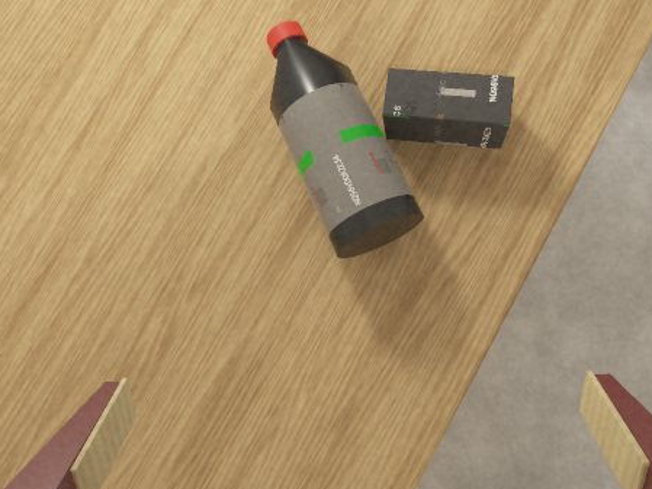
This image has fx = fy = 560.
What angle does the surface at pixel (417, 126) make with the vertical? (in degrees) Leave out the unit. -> 0
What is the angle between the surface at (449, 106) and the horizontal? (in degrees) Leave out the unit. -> 0
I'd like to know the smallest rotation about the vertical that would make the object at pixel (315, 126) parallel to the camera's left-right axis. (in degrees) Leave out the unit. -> 66
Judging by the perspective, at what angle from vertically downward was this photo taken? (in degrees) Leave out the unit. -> 14
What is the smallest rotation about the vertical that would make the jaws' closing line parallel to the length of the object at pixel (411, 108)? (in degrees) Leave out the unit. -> 9
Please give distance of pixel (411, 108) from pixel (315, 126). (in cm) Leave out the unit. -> 7
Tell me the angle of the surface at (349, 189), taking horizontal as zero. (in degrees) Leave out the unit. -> 10
